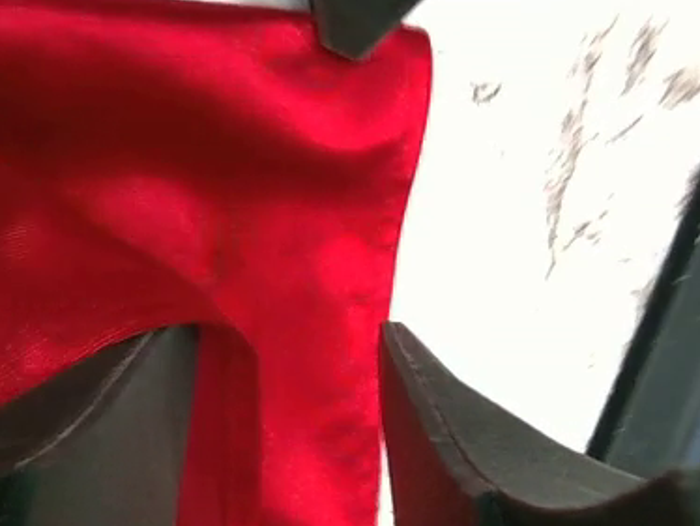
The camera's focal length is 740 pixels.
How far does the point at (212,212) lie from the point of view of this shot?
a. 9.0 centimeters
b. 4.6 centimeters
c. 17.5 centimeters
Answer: c
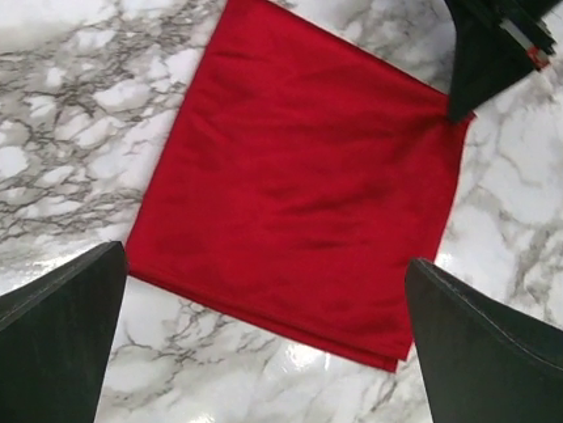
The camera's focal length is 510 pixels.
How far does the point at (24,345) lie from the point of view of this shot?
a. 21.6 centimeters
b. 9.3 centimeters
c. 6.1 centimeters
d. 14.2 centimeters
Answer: b
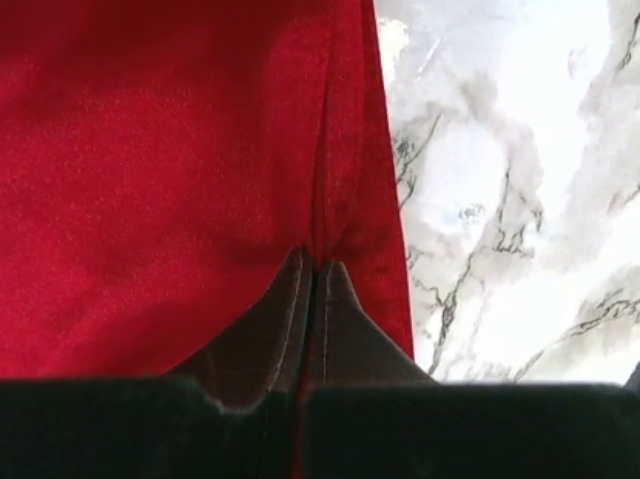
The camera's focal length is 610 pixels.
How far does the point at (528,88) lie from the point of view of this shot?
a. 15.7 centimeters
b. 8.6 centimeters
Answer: a
